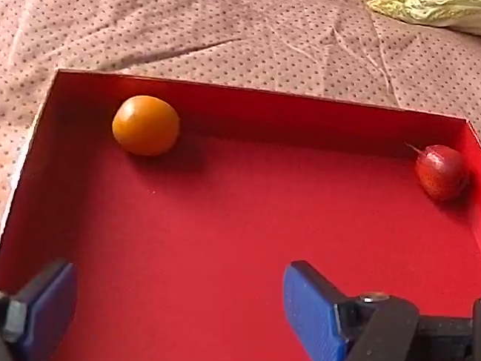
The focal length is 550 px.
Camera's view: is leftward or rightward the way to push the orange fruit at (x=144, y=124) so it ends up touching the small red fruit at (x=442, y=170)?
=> Rightward.
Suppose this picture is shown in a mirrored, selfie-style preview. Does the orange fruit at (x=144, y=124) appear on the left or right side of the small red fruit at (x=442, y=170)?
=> Right.
